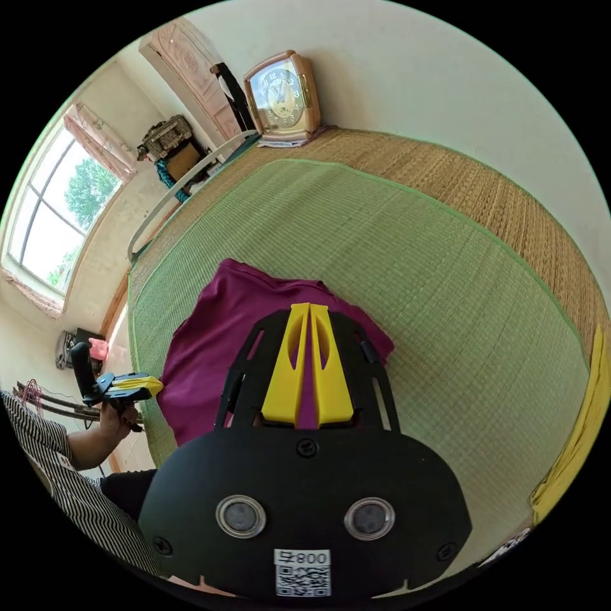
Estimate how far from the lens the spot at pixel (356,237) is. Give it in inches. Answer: Relative to the camera, the spot at pixel (356,237) sits at a depth of 10.3 in.
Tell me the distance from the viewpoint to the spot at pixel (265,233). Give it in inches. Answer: The z-distance from the camera to the spot at pixel (265,233) is 13.2 in.
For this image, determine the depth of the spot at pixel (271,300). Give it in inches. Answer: The spot at pixel (271,300) lies at roughly 10.1 in from the camera.
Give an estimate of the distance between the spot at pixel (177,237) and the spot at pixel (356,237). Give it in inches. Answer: The vector from the spot at pixel (177,237) to the spot at pixel (356,237) has a length of 24.1 in.
